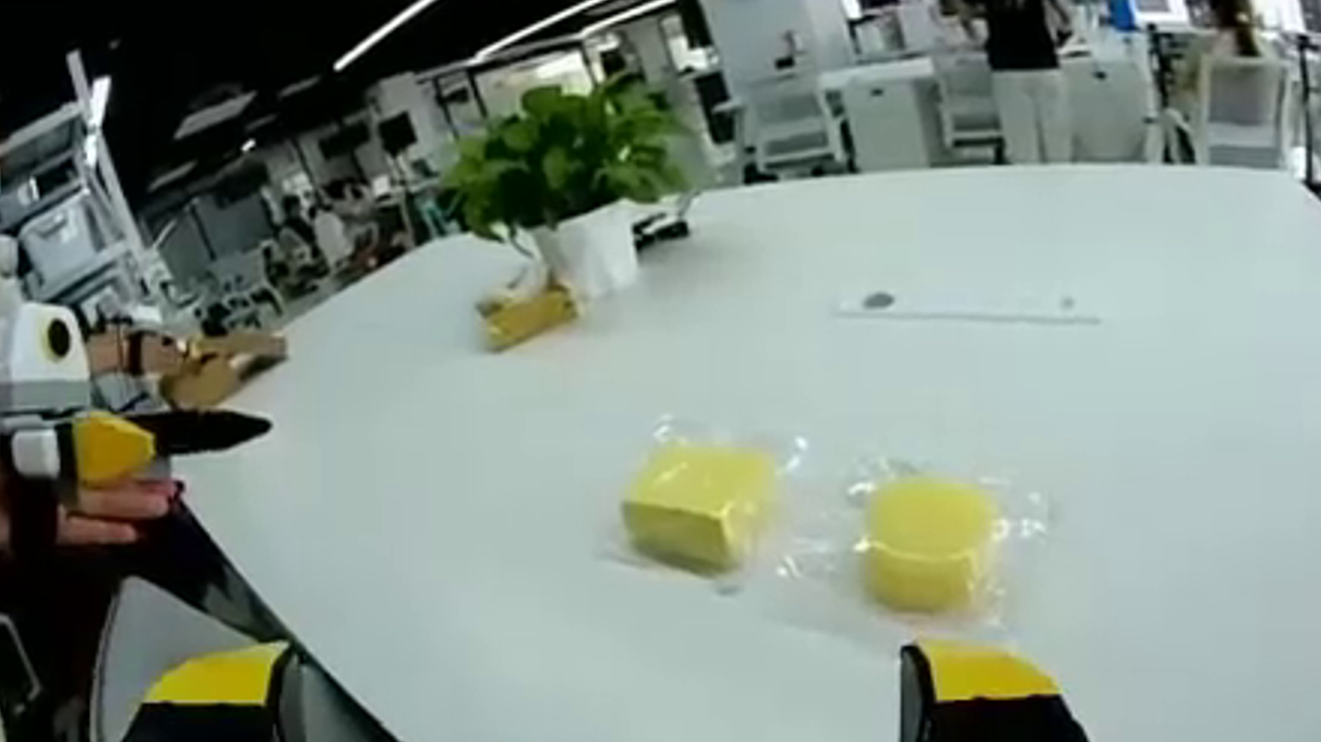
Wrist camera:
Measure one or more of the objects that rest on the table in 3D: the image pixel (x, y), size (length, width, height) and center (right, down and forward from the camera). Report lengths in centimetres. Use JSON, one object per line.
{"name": "yellow box", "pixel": [929, 542], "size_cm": [7.5, 6.5, 4.1], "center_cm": [15.8, 10.0, 33.1]}

